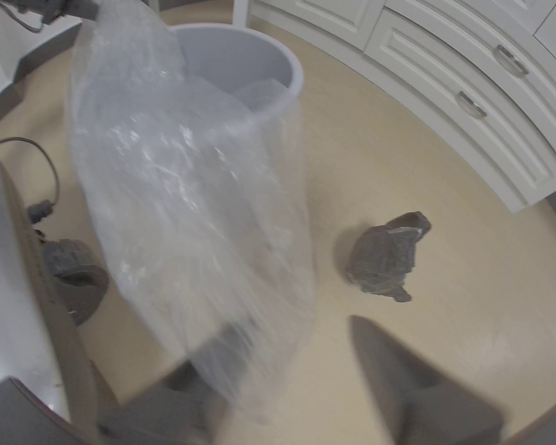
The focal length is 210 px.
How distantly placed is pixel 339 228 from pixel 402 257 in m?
0.18

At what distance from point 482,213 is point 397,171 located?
0.33m

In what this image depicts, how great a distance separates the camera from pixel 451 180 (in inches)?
19.57

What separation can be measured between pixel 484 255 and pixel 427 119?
479mm

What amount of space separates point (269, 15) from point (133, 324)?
1.18 metres

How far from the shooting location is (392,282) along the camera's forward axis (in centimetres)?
22.9

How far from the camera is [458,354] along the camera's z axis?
1.010 ft

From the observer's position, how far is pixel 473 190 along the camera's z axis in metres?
0.50

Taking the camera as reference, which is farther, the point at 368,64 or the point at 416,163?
the point at 368,64

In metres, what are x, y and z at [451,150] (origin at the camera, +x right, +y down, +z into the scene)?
(0.590, -0.242, 0.562)

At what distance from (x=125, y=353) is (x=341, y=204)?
1.493 feet

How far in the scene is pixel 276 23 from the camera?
725mm

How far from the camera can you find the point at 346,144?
47.9 cm

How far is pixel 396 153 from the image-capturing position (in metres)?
0.50

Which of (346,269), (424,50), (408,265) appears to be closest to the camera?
(408,265)

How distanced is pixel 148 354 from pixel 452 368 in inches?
21.58

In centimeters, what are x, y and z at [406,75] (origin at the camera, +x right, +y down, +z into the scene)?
(41.2, -47.9, 52.8)

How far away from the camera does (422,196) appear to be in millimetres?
451

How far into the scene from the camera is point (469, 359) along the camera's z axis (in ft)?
1.00

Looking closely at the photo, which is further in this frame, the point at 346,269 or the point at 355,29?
the point at 355,29

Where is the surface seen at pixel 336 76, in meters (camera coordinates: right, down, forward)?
(0.192, -0.495, 0.614)

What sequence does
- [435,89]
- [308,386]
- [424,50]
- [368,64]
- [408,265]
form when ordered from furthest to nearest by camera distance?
[368,64] > [435,89] > [424,50] > [308,386] > [408,265]

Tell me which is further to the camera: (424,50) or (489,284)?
(424,50)
